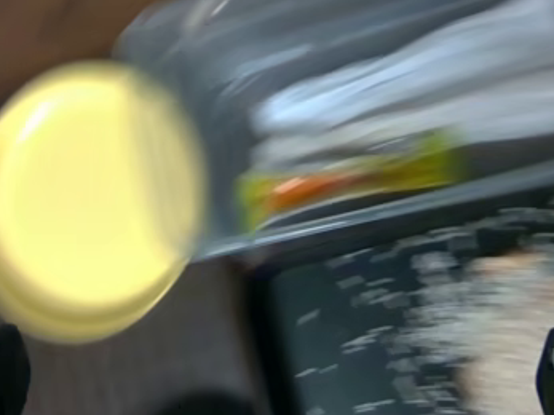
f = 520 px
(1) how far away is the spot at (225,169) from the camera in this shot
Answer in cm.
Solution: Estimated at 34.9cm.
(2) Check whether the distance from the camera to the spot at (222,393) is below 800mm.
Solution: yes
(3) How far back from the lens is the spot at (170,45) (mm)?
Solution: Maybe 286mm.
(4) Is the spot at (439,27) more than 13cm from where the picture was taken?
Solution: yes
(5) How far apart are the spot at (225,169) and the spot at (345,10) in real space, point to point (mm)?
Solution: It comes to 129mm.
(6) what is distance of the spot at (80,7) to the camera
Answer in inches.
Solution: About 15.6in from the camera.
